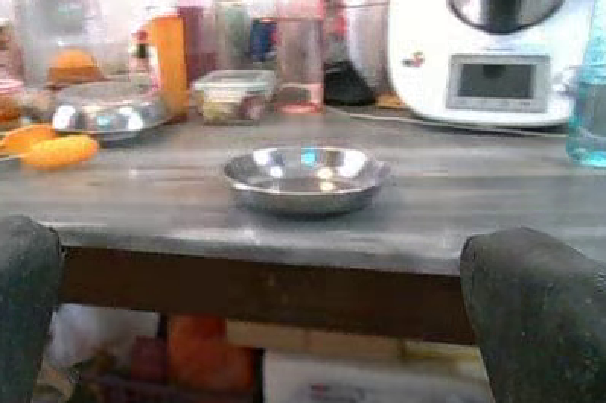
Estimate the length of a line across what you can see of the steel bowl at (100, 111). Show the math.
True span ≈ 14.6 cm
Endpoints: (54, 111), (166, 111)
Apparent span = 166 - 54 = 112 px
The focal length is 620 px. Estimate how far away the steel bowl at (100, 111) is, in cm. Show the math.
Distance = focal length × true span / apparent span = 620 × 14.6 / 112 = 80.8 cm
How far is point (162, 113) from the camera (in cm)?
83.4
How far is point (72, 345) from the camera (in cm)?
120.5
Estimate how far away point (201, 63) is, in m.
1.024
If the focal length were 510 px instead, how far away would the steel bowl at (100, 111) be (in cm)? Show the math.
Distance = focal length × true span / apparent span = 510 × 14.6 / 112 = 66.5 cm
